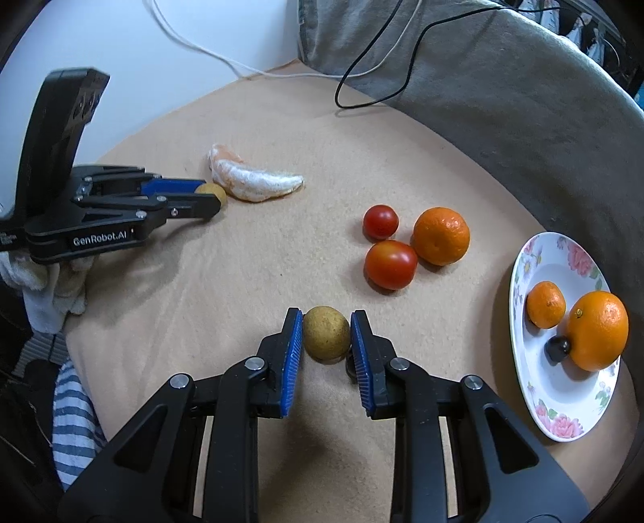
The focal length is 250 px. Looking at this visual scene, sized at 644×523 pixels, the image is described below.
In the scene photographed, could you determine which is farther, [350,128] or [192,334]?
[350,128]

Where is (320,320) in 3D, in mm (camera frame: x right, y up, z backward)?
(-1, -33, -121)

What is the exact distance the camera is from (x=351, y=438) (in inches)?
4.34

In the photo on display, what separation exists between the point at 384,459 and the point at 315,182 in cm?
21.1

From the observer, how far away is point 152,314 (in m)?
0.141

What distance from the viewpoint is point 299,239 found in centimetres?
17.8

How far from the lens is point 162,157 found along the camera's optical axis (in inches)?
8.98

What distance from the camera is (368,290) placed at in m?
0.159

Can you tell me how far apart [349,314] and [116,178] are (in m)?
0.203

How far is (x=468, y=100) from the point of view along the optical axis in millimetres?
194

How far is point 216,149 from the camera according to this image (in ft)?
0.669

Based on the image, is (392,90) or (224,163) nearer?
(224,163)

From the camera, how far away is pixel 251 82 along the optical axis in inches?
12.88

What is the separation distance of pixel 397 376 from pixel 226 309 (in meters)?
0.116

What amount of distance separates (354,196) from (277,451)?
191 millimetres

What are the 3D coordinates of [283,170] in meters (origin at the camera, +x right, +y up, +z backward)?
(-0.036, 0.075, -0.214)

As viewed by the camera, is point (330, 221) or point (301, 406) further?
point (330, 221)

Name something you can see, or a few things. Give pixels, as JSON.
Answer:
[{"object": "plate", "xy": [535, 406]}]
